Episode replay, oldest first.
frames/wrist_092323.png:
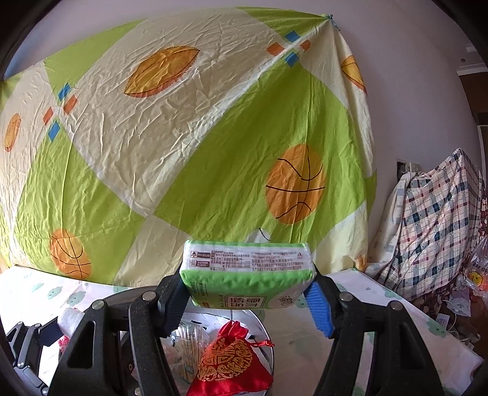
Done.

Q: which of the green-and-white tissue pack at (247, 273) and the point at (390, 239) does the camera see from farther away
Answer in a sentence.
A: Of the green-and-white tissue pack at (247, 273) and the point at (390, 239), the more distant from the viewpoint is the point at (390, 239).
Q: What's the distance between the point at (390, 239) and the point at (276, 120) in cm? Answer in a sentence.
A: The actual distance between the point at (390, 239) and the point at (276, 120) is close to 43.7 cm.
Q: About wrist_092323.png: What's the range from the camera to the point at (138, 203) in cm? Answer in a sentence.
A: Along the camera's viewing axis, the point at (138, 203) is 30.9 cm out.
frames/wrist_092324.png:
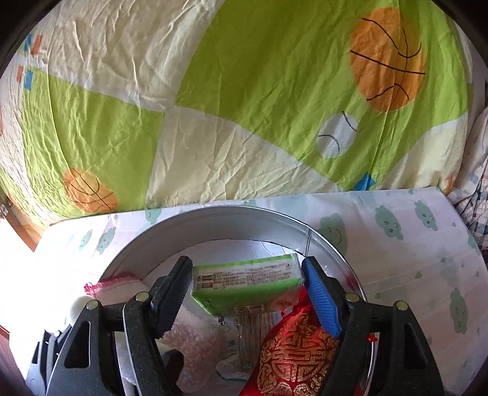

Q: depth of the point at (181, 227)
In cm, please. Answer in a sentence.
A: The point at (181, 227) lies at roughly 21.6 cm from the camera.
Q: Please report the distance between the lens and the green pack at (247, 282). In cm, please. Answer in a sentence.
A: The picture puts the green pack at (247, 282) at a depth of 10.5 cm.
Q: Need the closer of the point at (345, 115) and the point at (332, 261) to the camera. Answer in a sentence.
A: Between the point at (345, 115) and the point at (332, 261), the one closer to the camera is the point at (332, 261).
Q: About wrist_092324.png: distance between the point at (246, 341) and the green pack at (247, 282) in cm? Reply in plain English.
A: Straight-line distance, the point at (246, 341) to the green pack at (247, 282): 6.0 cm.
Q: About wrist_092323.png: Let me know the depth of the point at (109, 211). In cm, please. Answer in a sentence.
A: In camera coordinates, the point at (109, 211) has a depth of 29.6 cm.
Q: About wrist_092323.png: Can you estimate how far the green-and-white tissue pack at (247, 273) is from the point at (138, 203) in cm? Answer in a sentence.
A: The actual distance between the point at (138, 203) and the green-and-white tissue pack at (247, 273) is close to 30.4 cm.
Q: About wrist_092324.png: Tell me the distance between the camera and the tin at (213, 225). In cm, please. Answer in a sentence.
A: Relative to the camera, the tin at (213, 225) sits at a depth of 22.1 cm.
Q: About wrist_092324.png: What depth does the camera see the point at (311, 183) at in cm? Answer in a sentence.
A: The camera is separated from the point at (311, 183) by 28.1 cm.
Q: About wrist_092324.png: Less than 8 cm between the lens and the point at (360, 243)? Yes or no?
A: no
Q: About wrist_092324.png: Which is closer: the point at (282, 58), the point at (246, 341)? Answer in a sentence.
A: Checking the point at (282, 58) against the point at (246, 341), the one with less depth is the point at (246, 341).
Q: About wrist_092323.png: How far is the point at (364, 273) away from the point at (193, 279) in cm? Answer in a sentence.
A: The 3D distance between the point at (364, 273) and the point at (193, 279) comes to 49.8 cm.
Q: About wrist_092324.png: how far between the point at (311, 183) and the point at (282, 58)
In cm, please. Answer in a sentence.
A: The segment joining the point at (311, 183) and the point at (282, 58) has a length of 19.0 cm.
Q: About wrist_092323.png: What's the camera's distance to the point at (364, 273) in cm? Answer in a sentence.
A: From where the picture was taken, the point at (364, 273) is about 41.3 cm away.
